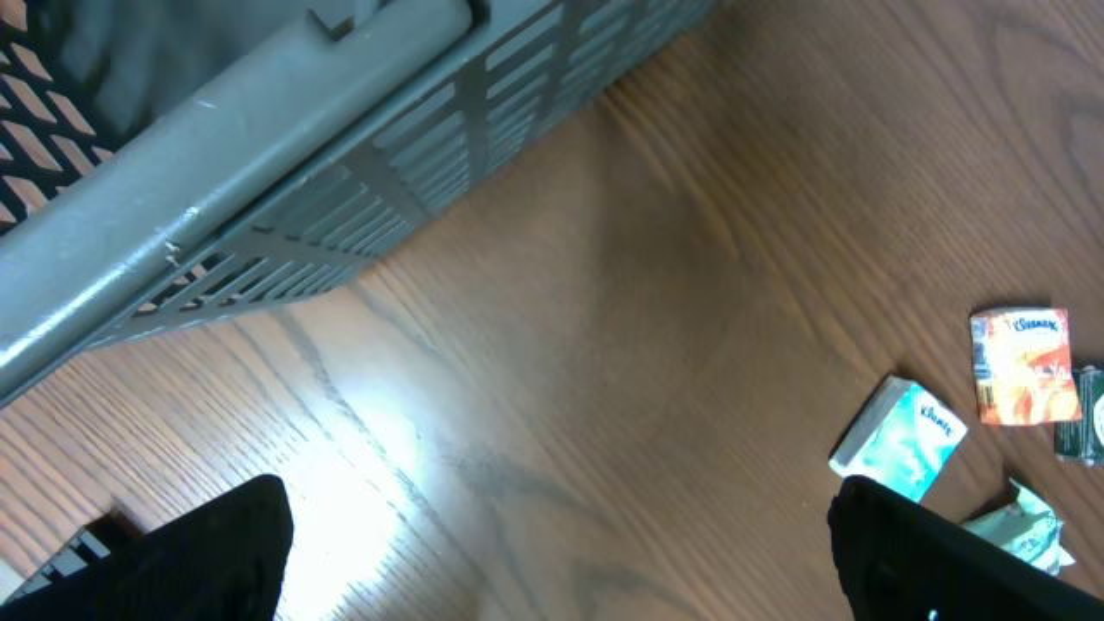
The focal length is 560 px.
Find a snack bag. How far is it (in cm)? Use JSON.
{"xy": [1022, 335], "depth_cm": 35.3}
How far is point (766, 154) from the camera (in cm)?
37.2
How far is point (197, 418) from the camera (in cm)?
34.0
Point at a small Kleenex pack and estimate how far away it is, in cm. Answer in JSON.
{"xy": [906, 432], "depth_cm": 34.7}
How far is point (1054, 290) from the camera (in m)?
0.388
